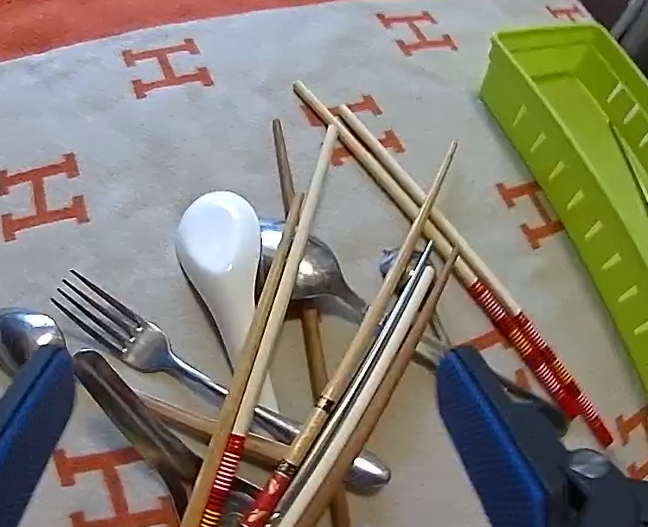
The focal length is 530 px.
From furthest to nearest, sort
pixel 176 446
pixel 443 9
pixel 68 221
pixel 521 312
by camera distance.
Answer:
pixel 443 9 > pixel 521 312 > pixel 68 221 > pixel 176 446

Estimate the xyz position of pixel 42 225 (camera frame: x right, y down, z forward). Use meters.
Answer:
(-0.138, -0.017, 0.236)

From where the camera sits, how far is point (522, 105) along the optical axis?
0.957 feet

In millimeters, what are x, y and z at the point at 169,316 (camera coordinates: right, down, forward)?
(-69, 24, 231)

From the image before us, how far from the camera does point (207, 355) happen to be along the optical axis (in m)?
0.23

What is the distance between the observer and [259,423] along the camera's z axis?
21.4 cm

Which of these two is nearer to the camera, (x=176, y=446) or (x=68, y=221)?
(x=176, y=446)

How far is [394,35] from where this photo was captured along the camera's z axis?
13.29 inches

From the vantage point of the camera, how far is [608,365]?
26.5cm

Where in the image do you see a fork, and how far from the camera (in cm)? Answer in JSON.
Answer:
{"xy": [115, 327], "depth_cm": 22.3}

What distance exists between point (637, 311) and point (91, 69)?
343mm

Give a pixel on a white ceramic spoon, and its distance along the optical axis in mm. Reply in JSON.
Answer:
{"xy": [221, 236], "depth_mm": 235}

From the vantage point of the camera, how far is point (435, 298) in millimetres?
244

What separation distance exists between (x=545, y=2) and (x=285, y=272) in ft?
1.18

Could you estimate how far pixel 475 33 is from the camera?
35.8cm

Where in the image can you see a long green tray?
[556, 111]

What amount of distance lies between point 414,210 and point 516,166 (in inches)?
3.33

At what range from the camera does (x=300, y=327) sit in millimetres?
243

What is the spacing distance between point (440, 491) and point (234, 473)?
92mm

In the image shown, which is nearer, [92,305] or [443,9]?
[92,305]
